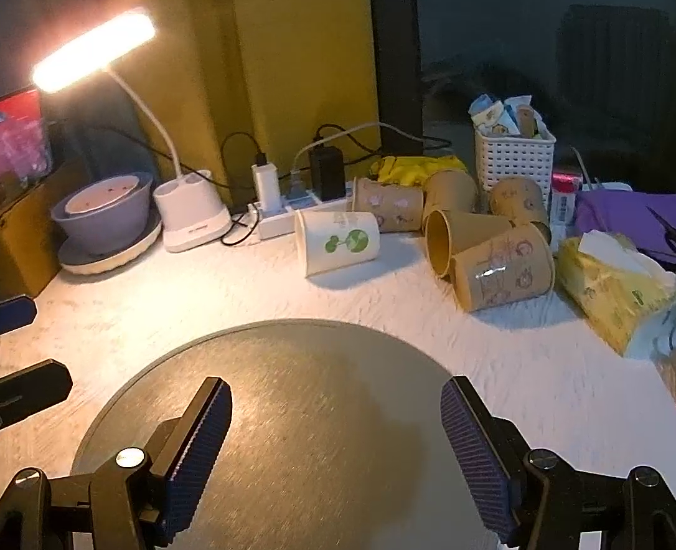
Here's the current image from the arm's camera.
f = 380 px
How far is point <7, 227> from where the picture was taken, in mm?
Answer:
363
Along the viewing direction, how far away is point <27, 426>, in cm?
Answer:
25.1
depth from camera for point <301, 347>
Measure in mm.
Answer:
326
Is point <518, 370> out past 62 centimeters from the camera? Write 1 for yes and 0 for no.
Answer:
0
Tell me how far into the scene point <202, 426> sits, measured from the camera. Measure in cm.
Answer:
9.2
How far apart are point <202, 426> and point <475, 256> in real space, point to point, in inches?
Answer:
11.1
